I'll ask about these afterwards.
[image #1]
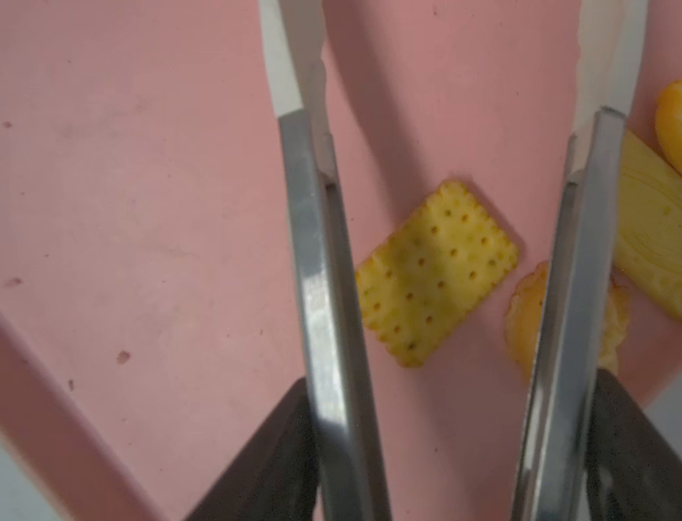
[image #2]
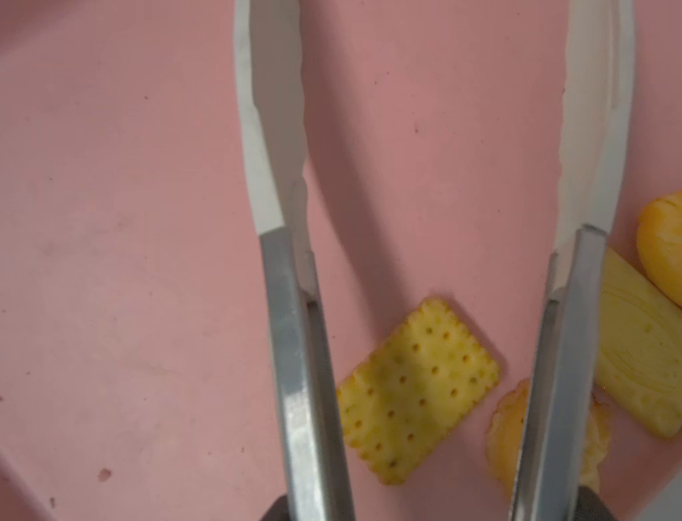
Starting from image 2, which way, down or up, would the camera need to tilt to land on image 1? Down.
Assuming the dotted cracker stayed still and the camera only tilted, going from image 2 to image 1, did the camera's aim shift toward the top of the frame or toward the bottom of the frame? Toward the bottom of the frame.
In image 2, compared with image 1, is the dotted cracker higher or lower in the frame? Lower.
